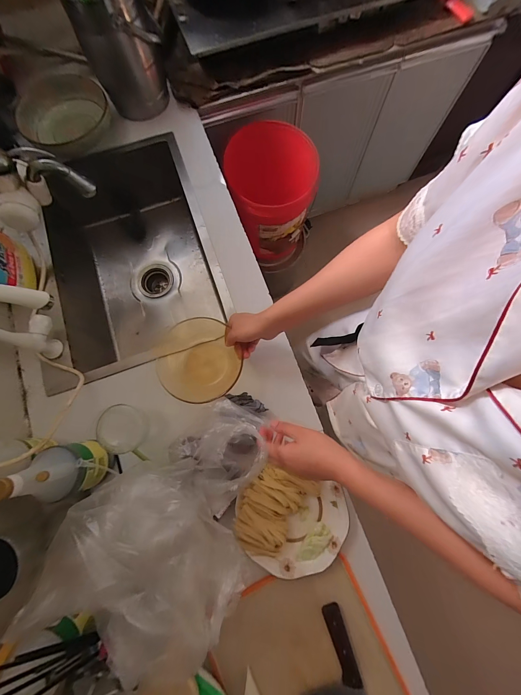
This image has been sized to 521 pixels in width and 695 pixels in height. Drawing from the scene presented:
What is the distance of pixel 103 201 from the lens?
2.692ft

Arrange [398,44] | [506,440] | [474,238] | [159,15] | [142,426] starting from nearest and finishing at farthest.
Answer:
[506,440]
[474,238]
[142,426]
[159,15]
[398,44]

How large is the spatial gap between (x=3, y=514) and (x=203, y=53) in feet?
3.447

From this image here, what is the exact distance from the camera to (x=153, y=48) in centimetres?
61.5

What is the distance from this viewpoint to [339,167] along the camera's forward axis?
3.896ft

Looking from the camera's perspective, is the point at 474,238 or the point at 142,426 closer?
the point at 474,238

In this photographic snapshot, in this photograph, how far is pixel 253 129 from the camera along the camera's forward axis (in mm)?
805

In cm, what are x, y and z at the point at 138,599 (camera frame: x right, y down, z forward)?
(-13.2, 27.4, 30.2)

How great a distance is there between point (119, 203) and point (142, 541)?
88.9 centimetres

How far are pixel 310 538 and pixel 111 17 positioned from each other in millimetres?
1068

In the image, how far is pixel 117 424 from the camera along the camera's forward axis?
45.3cm

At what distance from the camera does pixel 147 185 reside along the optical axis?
2.693 ft

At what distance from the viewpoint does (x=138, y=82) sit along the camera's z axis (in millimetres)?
667

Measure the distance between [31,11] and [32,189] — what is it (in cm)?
65.8

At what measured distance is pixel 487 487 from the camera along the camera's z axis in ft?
0.656

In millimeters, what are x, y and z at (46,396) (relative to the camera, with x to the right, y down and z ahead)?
(-459, 105, 594)

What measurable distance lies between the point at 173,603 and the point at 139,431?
0.240 m

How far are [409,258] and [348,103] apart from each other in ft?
3.225

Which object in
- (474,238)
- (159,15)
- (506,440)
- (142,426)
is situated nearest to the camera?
(506,440)

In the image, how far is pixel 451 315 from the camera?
0.721 feet

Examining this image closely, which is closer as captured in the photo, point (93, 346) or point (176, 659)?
point (176, 659)

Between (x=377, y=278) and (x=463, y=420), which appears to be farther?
(x=377, y=278)

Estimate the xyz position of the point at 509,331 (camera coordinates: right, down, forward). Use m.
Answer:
(0.147, -0.010, 0.165)
